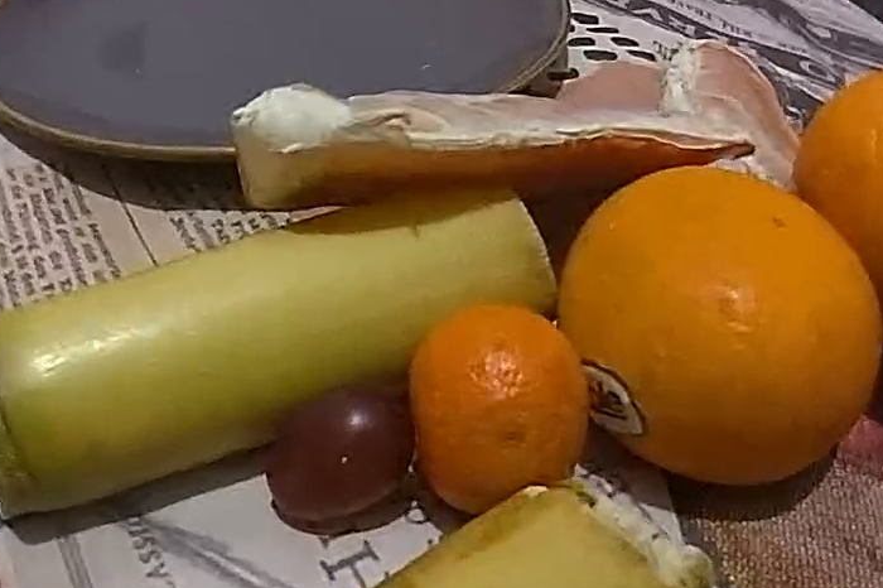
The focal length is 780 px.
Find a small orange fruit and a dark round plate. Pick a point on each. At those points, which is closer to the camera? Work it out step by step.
Small orange fruit: pixel (493, 382), depth ≈ 11.4 cm
Dark round plate: pixel (129, 46), depth ≈ 22.4 cm
Comparison: 11.4 < 22.4
Answer: small orange fruit
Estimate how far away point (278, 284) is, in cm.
12.8
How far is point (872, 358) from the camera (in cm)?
11.7
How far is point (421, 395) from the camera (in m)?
0.120
